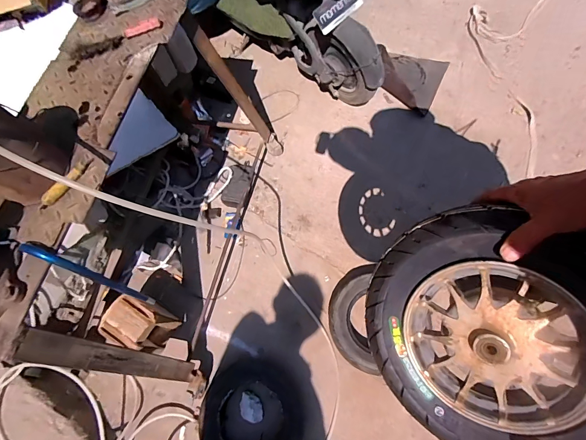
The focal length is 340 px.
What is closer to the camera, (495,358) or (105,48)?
(495,358)

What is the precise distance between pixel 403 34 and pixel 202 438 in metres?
1.858

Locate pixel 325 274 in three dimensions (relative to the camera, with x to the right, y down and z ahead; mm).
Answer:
(119, 202, 1248)

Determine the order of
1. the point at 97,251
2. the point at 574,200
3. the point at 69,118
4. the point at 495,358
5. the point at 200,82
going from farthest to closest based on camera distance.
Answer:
the point at 200,82
the point at 97,251
the point at 69,118
the point at 495,358
the point at 574,200

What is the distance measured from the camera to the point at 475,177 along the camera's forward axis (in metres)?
1.299

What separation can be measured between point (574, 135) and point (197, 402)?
5.741 ft

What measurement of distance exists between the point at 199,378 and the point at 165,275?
1.335 feet

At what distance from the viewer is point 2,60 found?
1.284 m

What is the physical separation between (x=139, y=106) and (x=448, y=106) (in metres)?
1.252

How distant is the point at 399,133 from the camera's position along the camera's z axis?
4.718ft

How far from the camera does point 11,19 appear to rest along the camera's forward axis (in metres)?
1.276

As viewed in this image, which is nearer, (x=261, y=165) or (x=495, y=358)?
(x=495, y=358)

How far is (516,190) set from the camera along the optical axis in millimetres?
395

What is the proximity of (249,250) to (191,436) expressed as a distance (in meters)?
0.634

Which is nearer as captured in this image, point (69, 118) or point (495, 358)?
point (495, 358)

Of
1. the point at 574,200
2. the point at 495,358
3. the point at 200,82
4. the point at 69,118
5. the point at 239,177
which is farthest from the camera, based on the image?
the point at 200,82

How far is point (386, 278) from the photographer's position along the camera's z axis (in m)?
0.480

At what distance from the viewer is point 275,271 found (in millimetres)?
1260

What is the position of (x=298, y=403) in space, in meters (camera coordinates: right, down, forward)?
(0.018, 0.591, 1.090)

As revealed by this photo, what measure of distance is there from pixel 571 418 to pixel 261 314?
3.105ft

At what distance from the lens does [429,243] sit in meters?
0.442

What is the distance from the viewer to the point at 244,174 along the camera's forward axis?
1.382 m

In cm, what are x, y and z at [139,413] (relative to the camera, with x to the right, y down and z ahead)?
(-51.9, 65.1, 114.1)
